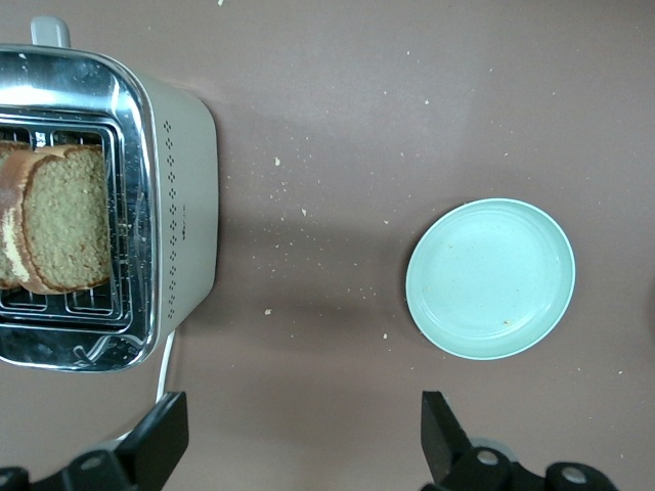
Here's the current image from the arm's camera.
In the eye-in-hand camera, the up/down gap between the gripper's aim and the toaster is 0.16 meters up.
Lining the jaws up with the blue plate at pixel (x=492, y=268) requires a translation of 0.21 meters to the right and 0.01 meters up.
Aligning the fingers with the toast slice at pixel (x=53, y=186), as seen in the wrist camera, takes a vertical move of 0.10 meters up.
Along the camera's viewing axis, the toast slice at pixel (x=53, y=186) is 0.26 meters out.
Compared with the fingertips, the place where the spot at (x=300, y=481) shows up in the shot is lower.
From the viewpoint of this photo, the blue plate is 0.48 meters away.
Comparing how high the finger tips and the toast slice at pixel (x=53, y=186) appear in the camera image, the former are lower.
